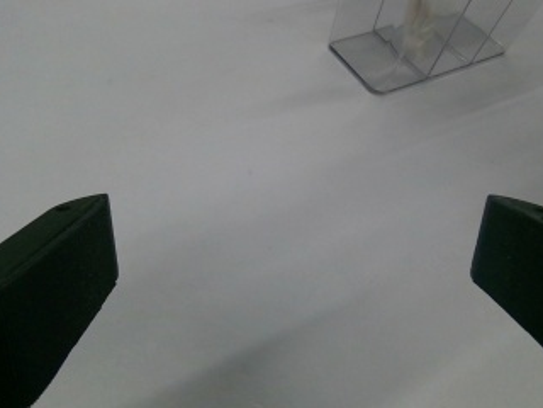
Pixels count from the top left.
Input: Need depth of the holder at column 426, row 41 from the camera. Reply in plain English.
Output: Close to 21.9 centimetres.
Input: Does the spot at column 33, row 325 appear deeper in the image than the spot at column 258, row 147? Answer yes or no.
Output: no
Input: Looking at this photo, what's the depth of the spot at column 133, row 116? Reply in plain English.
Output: It's 20.6 centimetres away.
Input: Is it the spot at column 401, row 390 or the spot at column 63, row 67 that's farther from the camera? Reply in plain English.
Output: The spot at column 63, row 67.
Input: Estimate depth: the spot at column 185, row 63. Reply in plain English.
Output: Estimated at 23.4 centimetres.
